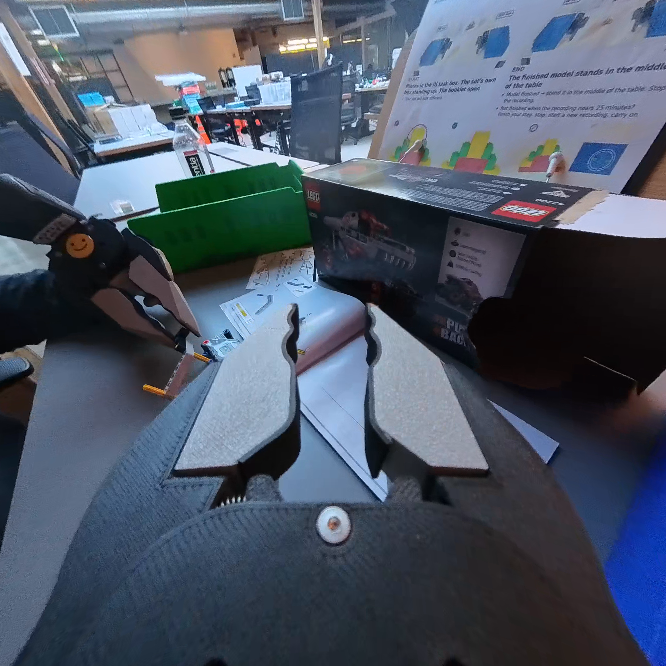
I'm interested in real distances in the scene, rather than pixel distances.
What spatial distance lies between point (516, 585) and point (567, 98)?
1.245ft

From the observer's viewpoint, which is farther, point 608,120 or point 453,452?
point 608,120

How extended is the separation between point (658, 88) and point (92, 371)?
0.595 metres

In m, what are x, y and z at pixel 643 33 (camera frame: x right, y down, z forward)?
(0.245, -0.236, 0.220)

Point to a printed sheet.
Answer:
(540,83)

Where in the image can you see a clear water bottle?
[189, 144]

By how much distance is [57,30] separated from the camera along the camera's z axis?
14.204 ft

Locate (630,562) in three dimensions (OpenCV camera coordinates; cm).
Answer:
(14.0, 10.8, 13.2)

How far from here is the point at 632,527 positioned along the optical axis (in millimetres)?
156

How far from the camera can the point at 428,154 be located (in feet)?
1.162

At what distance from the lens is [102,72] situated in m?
4.904

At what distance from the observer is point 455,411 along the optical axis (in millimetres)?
77

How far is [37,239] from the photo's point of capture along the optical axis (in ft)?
0.835

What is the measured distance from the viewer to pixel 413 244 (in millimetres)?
247

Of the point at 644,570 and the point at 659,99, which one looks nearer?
the point at 644,570

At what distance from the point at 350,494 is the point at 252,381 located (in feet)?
0.518

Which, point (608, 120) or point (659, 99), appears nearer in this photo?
point (659, 99)

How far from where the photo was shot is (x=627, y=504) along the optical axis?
179 millimetres

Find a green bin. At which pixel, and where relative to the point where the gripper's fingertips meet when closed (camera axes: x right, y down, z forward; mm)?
(220, 223), offset (-178, -159, 289)

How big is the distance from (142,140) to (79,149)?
1281 mm
